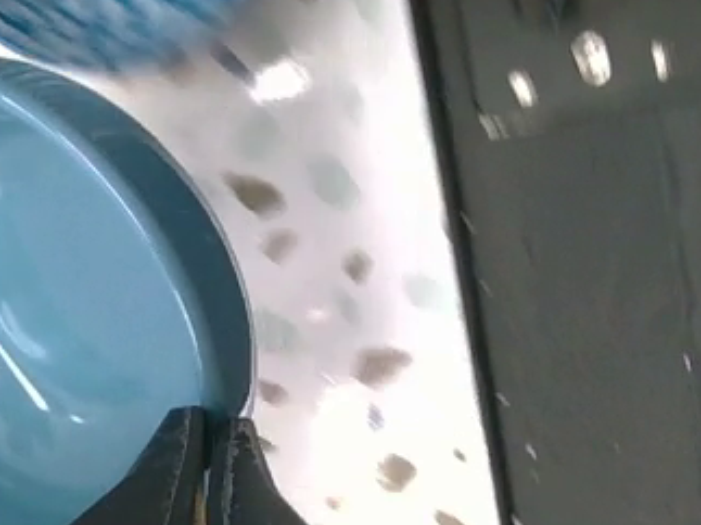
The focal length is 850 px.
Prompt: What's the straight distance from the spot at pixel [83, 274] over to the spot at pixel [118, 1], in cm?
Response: 14 centimeters.

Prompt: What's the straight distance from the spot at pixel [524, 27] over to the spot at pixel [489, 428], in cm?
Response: 13 centimeters.

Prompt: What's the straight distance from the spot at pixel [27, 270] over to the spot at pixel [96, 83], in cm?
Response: 16 centimeters.

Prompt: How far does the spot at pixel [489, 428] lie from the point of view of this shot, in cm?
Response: 30 centimeters.

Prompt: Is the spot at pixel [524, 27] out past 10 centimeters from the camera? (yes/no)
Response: Yes.

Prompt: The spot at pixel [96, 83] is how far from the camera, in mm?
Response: 303 millimeters.

